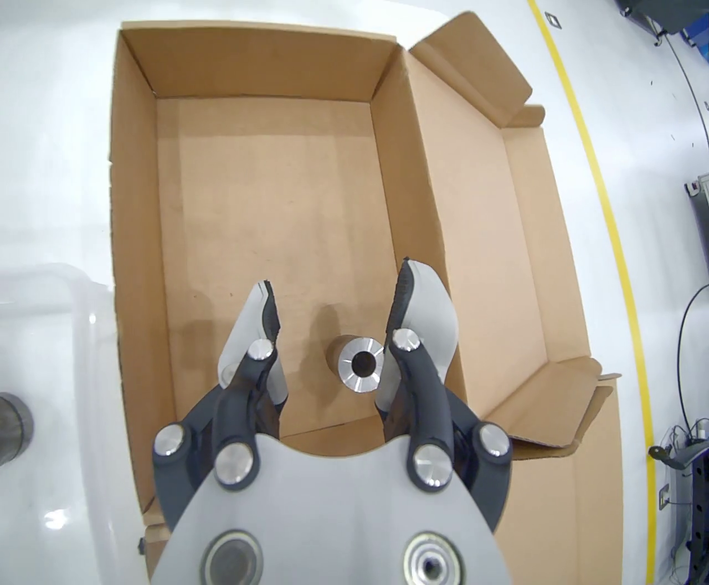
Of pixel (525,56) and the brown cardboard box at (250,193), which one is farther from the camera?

pixel (525,56)

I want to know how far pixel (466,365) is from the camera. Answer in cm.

18.9

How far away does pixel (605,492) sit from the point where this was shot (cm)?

28.2

